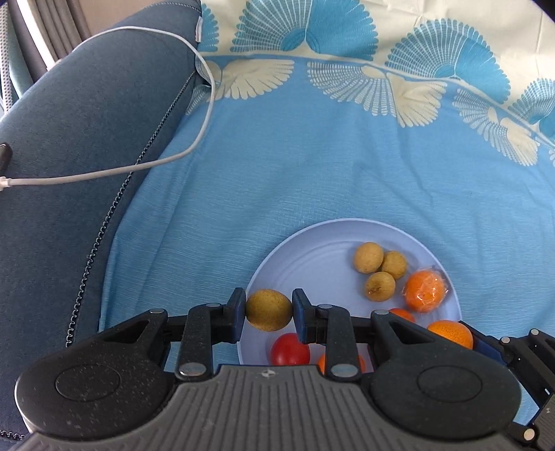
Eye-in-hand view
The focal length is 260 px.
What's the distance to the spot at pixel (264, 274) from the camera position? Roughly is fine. Around 202mm.
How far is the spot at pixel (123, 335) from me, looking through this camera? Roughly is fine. Around 74mm.
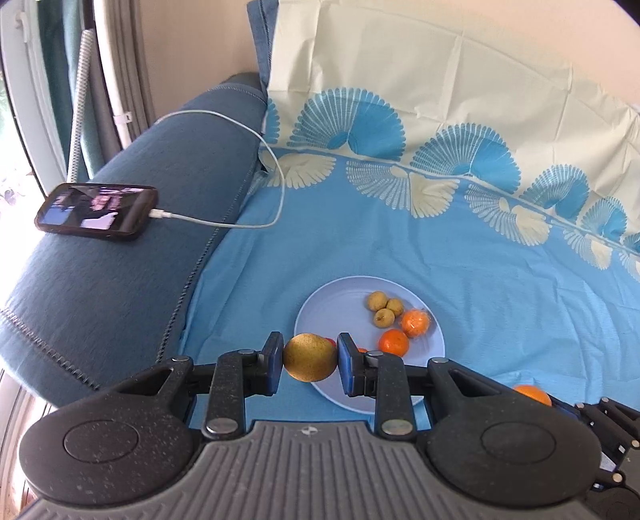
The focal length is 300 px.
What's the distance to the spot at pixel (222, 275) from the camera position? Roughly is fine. Around 414mm.
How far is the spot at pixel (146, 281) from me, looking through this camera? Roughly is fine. Around 269mm.
